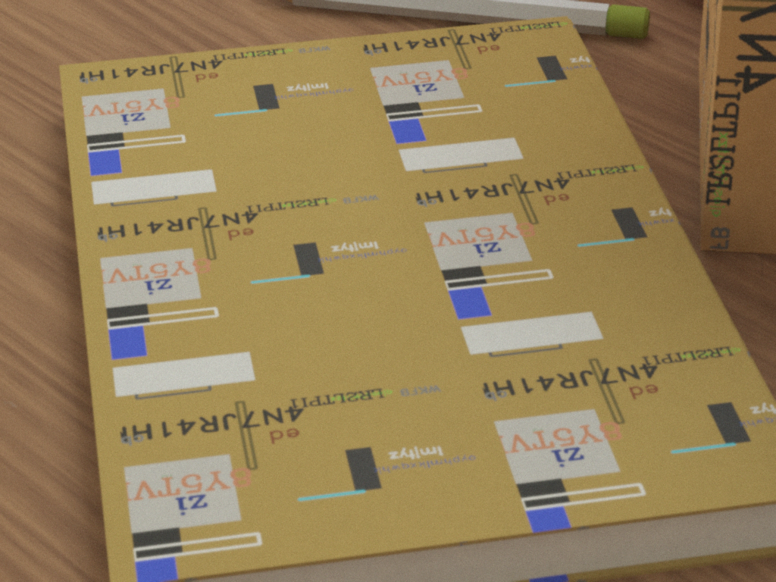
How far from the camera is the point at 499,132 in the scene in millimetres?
520

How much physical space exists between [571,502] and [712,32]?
0.488 ft

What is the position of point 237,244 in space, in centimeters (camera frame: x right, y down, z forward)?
(-3.5, -1.1, 48.1)

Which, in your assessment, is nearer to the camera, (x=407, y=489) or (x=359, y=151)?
(x=407, y=489)

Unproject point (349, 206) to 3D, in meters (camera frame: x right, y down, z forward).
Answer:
(-0.009, -0.020, 0.493)

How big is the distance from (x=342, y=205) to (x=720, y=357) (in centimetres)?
10.2

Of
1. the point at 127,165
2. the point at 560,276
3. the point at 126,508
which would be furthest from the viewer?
the point at 127,165

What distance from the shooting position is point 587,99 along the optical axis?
0.533 meters

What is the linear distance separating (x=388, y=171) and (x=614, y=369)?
0.094m

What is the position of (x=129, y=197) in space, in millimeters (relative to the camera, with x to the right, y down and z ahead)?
(-62, -22, 498)

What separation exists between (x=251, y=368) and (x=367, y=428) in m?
0.032

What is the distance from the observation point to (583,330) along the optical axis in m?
0.451

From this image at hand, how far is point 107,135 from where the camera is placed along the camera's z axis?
522 millimetres

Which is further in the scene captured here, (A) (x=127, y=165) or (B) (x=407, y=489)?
(A) (x=127, y=165)

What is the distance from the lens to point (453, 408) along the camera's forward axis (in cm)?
43.0

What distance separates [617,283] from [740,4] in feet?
0.223

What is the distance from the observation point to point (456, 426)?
1.394 feet

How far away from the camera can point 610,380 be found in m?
0.436

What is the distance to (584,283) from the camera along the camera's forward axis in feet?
1.528

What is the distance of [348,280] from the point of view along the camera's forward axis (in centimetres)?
46.8

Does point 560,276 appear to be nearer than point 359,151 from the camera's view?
Yes

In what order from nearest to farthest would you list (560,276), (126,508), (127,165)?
(126,508) → (560,276) → (127,165)
